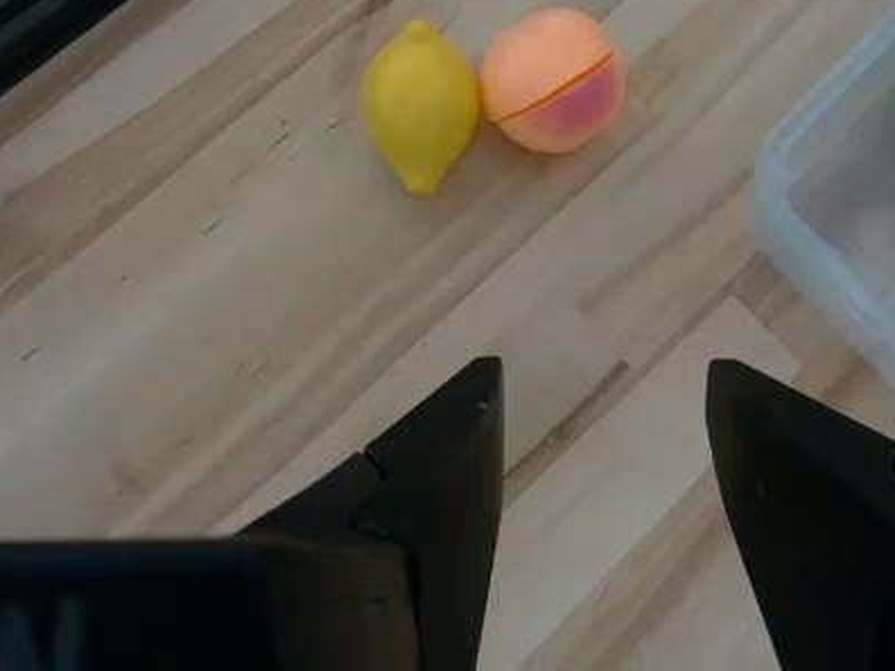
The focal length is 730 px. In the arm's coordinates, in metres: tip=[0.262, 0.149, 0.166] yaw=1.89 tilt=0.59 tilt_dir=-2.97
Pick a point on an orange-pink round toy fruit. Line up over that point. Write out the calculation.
Orange-pink round toy fruit: at (554, 77)
Spot straight below the gripper: (526, 425)
Gap right in the picture: about 0.005 m
Gap up in the picture: about 0.118 m
Picture right, in the arm's axes = (cos(yaw), sin(yaw)) = (cos(1.89), sin(1.89)) = (-0.314, 0.949)
Picture up, in the arm's axes = (-sin(yaw), cos(yaw)) = (-0.949, -0.314)
Move = gap right * picture right + gap up * picture up = 0.005 * (-0.314, 0.949) + 0.118 * (-0.949, -0.314) = (-0.114, -0.032) m
Target = tip + move = (0.262, 0.149) + (-0.114, -0.032) = (0.148, 0.117) m
Distance to move = sqrt((-0.114)^2 + (-0.032)^2) = 0.118 m
Lined up to begin with (within 0.02 m)? 0.118 >= 0.02, so no
